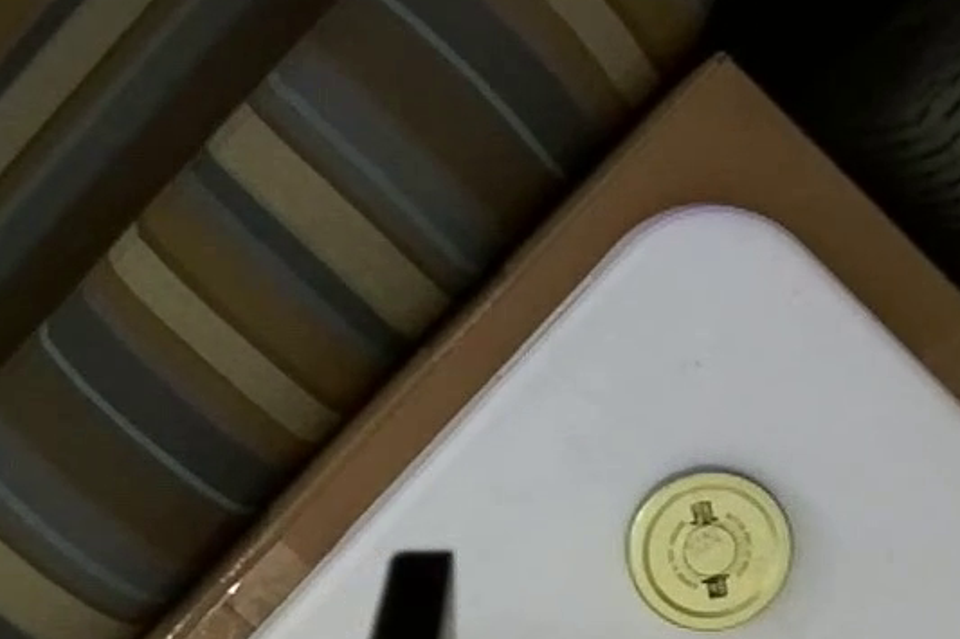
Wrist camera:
Give your best guess for how wide the yellow-green jar lid at <708, 549> is. Use a full sentence.
The breadth of the yellow-green jar lid at <708, 549> is about 0.066 m.
What is the depth value of the yellow-green jar lid at <708, 549>? Use a full sentence.
The distance between the lens and the yellow-green jar lid at <708, 549> is 0.533 m.
